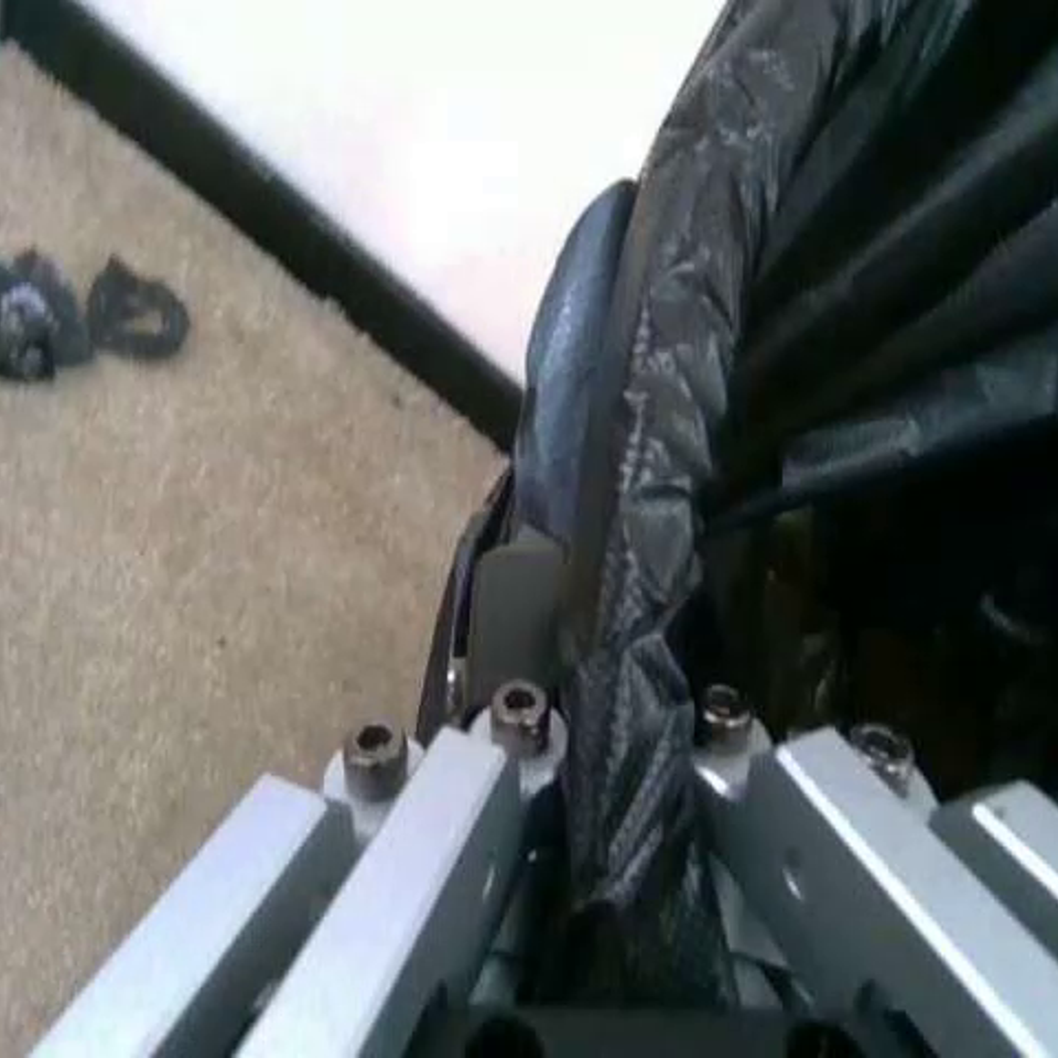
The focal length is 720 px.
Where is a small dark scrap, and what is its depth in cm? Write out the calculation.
Pixel: (137, 318)
Edge pixels: (116, 352), (156, 281)
Apparent span = sqrt((156 - 116)**2 + (352 - 281)**2) = 81 px
Real span ~ 5.3 cm
Distance = focal length * real span / apparent span = 720 * 5.3 / 81 = 47.1 cm
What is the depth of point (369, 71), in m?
0.48
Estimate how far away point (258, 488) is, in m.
0.47
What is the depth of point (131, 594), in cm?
40.1
